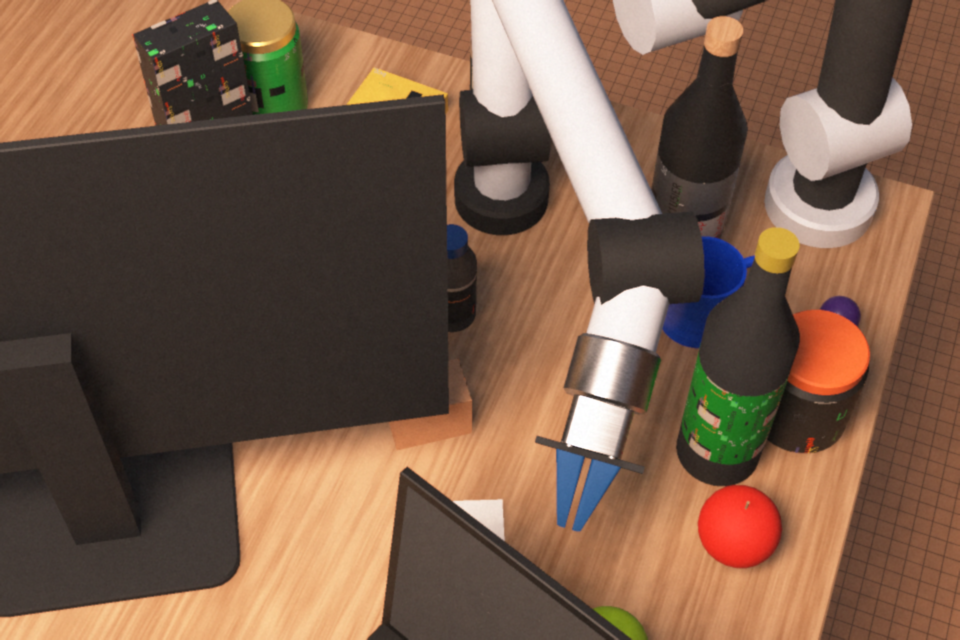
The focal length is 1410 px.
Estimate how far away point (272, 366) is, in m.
1.085
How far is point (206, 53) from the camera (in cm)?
133.1
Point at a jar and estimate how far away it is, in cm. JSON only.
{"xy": [271, 55], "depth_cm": 141.5}
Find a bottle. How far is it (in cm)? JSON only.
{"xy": [704, 136], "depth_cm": 123.1}
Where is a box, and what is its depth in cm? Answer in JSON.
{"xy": [194, 66], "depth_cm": 133.4}
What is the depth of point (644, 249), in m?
1.091
